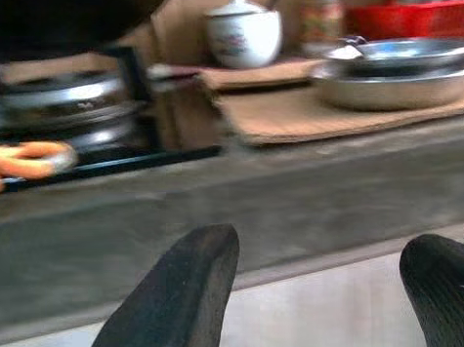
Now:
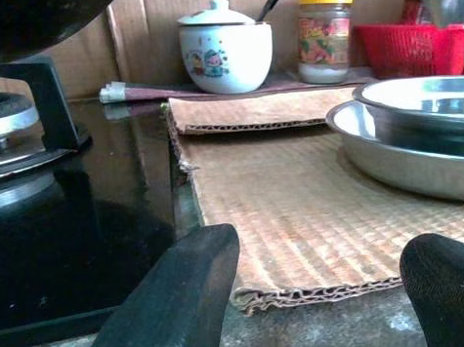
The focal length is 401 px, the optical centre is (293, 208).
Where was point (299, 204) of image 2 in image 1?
[281, 116]
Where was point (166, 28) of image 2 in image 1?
[197, 20]
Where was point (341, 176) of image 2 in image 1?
[310, 105]
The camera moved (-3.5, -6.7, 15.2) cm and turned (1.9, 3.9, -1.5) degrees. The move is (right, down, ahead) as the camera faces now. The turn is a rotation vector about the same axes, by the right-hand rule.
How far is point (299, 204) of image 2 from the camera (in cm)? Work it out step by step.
Match in image 1: (281, 116)
Lens distortion: small
With the camera's turn undone = (281, 116) rotated by (-1.9, -3.9, 1.5) degrees = (256, 129)
Shift in y = 129 - 204 = -75 px
Pixels from centre = 129 - 208 = -79 px
Depth = (focal length * move down - pixels from centre * move ahead) / shift = (401 * (-6.7) - (-79) * 15.2) / (-75) = (-2686.7 - (-1200.8)) / (-75) = -1485.9 / (-75) = 19.8 cm
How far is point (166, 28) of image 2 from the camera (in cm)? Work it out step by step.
Match in image 1: (197, 20)
Lens distortion: small
With the camera's turn undone = (197, 20) rotated by (-1.9, -3.9, 1.5) degrees = (174, 30)
Shift in x = 174 - 166 = 8 px, too small to triangulate
Depth ~ 55.3 cm
